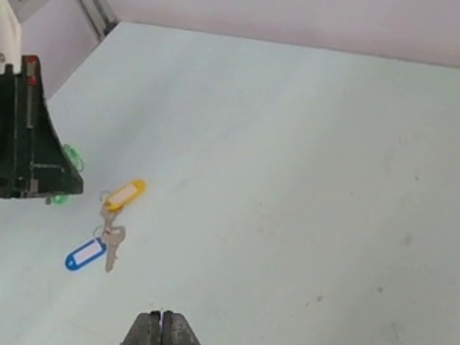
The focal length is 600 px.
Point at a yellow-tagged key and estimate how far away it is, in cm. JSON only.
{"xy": [121, 198], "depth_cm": 63.2}
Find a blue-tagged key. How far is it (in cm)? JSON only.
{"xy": [92, 248], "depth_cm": 61.0}
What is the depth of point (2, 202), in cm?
71.3
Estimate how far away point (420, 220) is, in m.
0.484
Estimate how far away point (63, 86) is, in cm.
80.6
